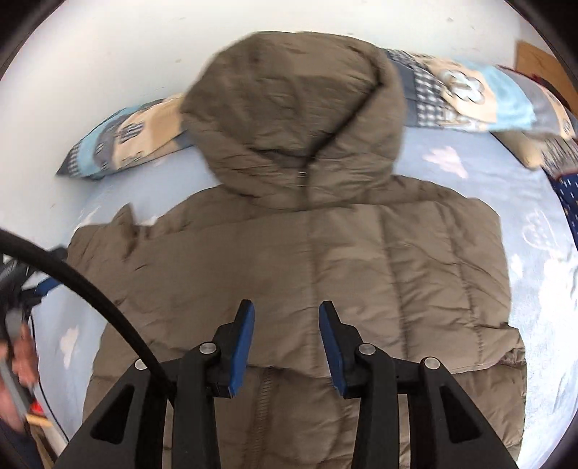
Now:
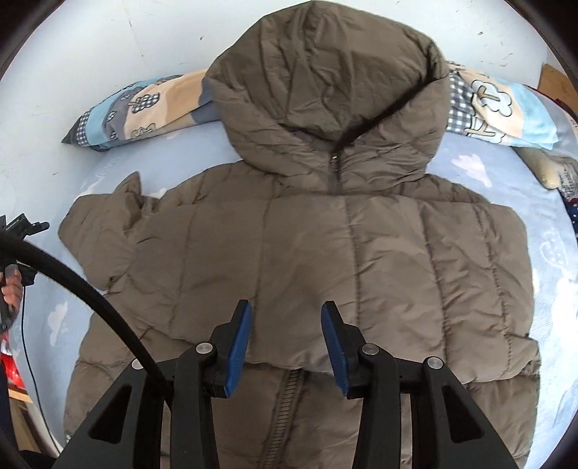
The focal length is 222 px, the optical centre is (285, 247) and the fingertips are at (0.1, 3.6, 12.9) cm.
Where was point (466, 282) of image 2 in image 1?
[424, 280]
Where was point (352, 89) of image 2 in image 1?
[306, 110]
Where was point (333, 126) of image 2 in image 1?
[295, 145]
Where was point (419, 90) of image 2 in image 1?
[368, 99]
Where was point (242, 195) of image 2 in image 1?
[221, 219]
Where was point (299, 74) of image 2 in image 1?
[256, 103]
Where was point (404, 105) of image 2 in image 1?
[356, 116]
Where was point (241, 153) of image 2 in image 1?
[220, 178]
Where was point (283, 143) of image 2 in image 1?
[254, 166]
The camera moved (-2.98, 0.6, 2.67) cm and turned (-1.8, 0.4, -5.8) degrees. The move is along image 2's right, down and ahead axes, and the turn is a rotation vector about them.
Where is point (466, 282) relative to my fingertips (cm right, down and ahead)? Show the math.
Same point in image 1: (424, 280)
Lens distortion: too large to triangulate
Depth by eye ≈ 12.5 cm
Right of the camera ≈ 13.8 cm
Down from the camera ≈ 2.7 cm
From the fingertips = (right, down, depth) − fingertips = (13.8, 2.7, 12.5) − (0.1, 3.6, 12.9) = (13.7, -0.9, -0.4) cm
Is that point where the fingertips would close? no
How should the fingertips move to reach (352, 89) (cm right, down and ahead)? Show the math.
Same point in image 1: (306, 110)
Lens distortion: too large to triangulate
Depth by eye ≈ 16.9 cm
Right of the camera ≈ 6.6 cm
Down from the camera ≈ -15.4 cm
From the fingertips = (right, down, depth) − fingertips = (6.6, -15.4, 16.9) − (0.1, 3.6, 12.9) = (6.5, -19.0, 4.0) cm
Is that point where the fingertips would close? no
